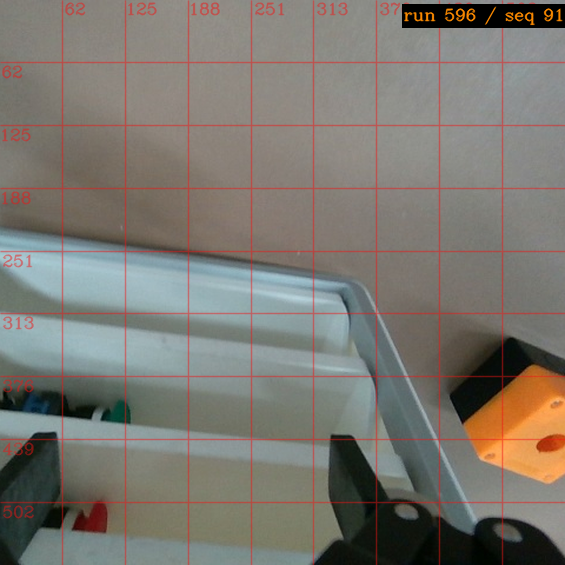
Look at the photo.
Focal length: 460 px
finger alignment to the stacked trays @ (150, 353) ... Left: 3.1 centimetres, then up: 1.7 centimetres.
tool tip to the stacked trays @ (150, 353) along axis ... 9.5 centimetres.
